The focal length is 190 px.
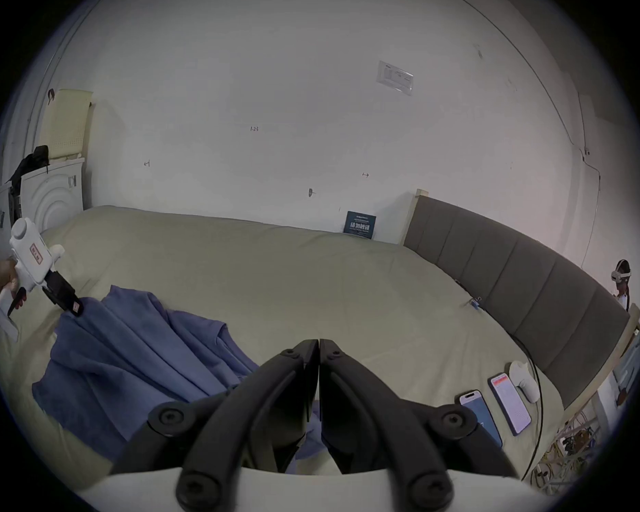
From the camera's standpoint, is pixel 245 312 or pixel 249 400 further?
pixel 245 312

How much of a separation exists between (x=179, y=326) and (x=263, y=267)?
0.299m

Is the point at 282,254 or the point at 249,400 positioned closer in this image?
the point at 249,400

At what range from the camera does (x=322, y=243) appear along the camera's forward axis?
799mm

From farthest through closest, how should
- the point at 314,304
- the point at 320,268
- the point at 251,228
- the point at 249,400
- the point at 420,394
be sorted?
the point at 251,228, the point at 320,268, the point at 314,304, the point at 420,394, the point at 249,400

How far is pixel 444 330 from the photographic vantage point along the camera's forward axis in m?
0.393

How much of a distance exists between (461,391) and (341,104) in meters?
1.174

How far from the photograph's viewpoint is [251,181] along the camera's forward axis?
35.31 inches

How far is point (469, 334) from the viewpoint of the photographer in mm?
377

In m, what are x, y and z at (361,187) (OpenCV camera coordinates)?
(0.224, -0.374, 0.999)

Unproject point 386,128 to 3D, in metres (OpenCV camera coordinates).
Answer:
(0.364, -0.693, 0.874)

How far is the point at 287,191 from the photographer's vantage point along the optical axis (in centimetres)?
95.0

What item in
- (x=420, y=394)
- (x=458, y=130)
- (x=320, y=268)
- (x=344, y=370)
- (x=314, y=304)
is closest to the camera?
(x=344, y=370)

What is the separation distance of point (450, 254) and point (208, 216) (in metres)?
1.185

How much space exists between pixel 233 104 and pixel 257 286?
2.983ft

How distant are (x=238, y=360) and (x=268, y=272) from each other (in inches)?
11.36

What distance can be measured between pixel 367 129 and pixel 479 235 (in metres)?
0.747

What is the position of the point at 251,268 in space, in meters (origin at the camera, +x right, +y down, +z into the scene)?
(-0.188, 0.034, 0.513)

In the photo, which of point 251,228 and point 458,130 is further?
point 458,130

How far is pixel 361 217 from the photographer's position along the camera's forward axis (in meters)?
1.069

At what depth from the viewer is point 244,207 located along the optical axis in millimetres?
943

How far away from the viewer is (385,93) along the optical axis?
78.3 centimetres

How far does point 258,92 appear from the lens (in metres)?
0.705
